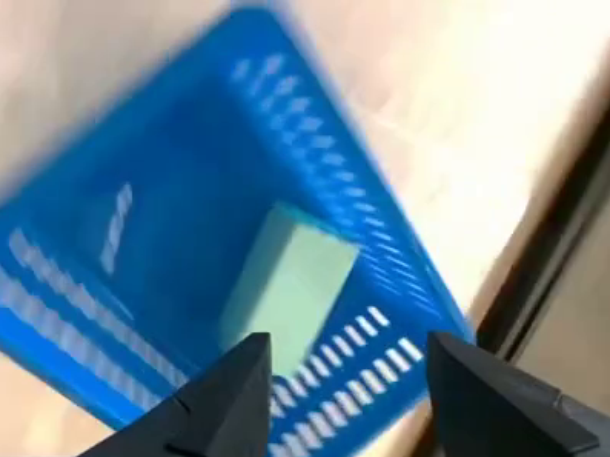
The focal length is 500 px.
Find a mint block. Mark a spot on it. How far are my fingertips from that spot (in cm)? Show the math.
Where the fingertips would meet: at (362, 358), depth ≈ 10.9 cm
Mint block: at (305, 277), depth ≈ 19.8 cm
Forward = object depth - fingertip depth = 19.8 - 10.9 = 8.9 cm
Right of the fingertips ≈ -1.4 cm
Down from the fingertips ≈ -1.7 cm
Distance = √(forward² + right² + down²) = √(8.9² + (-1.4)² + (-1.7)²) = 9.2 cm
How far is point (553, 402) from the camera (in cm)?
7.2
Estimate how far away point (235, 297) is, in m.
0.212
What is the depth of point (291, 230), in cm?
19.0
